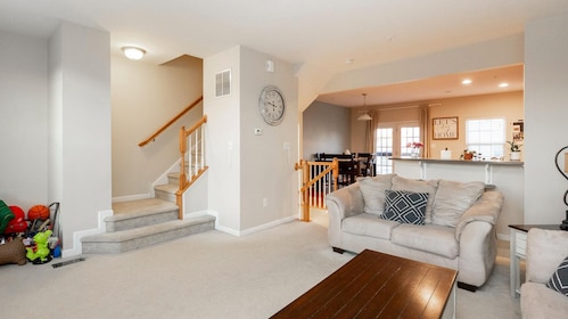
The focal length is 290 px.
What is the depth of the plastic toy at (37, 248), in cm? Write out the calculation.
Endpoints: (39, 231), (39, 264)
Actual size ~ 35.1 cm
Size in the image = 264 - 231 = 33 px
Distance from the camera = focal length * actual size / size in the image = 290 * 35.1 / 33 = 308.5 cm
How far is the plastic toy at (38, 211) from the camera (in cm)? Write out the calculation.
Endpoints: (26, 213), (50, 213)
Actual size ~ 28.4 cm
Size in the image = 50 - 26 = 24 px
Distance from the camera = focal length * actual size / size in the image = 290 * 28.4 / 24 = 343.2 cm
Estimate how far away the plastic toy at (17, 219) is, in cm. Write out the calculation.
Endpoints: (16, 205), (16, 234)
Actual size ~ 33.7 cm
Size in the image = 234 - 205 = 29 px
Distance from the camera = focal length * actual size / size in the image = 290 * 33.7 / 29 = 337.0 cm
